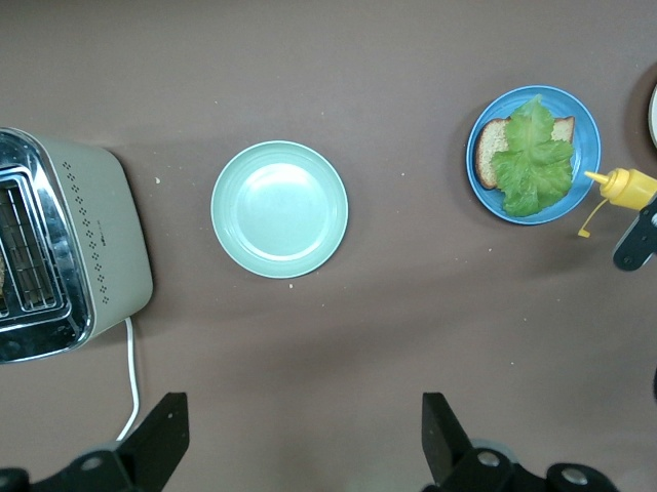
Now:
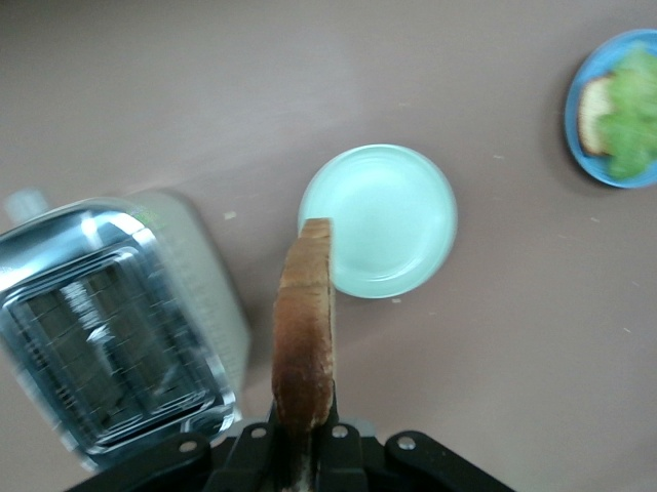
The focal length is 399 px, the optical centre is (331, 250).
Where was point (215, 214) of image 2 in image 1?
[145, 177]
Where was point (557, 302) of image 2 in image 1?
[445, 320]
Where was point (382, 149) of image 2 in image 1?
[294, 147]
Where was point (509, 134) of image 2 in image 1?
[416, 156]
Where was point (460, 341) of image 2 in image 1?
[346, 336]
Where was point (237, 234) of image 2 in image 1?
[161, 198]
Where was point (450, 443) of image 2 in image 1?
[324, 432]
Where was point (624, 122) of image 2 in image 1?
[517, 162]
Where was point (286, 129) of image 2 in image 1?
[218, 117]
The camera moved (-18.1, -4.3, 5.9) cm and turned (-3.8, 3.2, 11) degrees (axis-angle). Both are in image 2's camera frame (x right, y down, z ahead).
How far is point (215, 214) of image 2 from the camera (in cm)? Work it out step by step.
Same point in image 1: (145, 177)
Lens distortion: small
Corrected for the turn = (145, 177) rotated by (3.8, -3.2, -11) degrees = (101, 188)
Parallax in x = 101 - 215 = -114 px
Pixels from centre = 101 - 331 = -230 px
Depth = (focal length * move right - pixels from centre * move ahead) / parallax = (399 * (-18.1) - (-230) * 5.9) / (-114) = (-7221.9 - (-1357)) / (-114) = -5864.9 / (-114) = 51.4 cm
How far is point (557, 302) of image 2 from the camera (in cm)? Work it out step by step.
Same point in image 1: (445, 320)
Lens distortion: small
Corrected for the turn = (445, 320) rotated by (3.8, -3.2, -11) degrees = (429, 272)
Parallax in x = 429 - 557 = -128 px
Pixels from centre = 429 - 331 = 98 px
Depth = (focal length * move right - pixels from centre * move ahead) / parallax = (399 * (-18.1) - 98 * 5.9) / (-128) = (-7221.9 - 578.2) / (-128) = -7800.1 / (-128) = 60.9 cm
